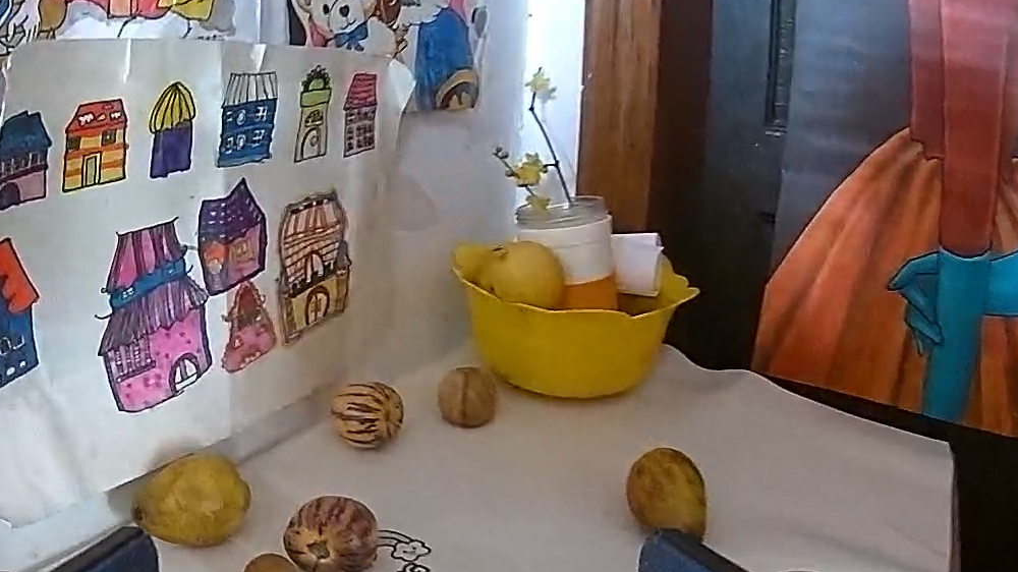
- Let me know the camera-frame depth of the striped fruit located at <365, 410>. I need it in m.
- 0.545 metres
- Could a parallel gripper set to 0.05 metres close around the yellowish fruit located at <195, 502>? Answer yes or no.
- No
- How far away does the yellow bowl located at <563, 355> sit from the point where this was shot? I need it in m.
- 0.597 metres
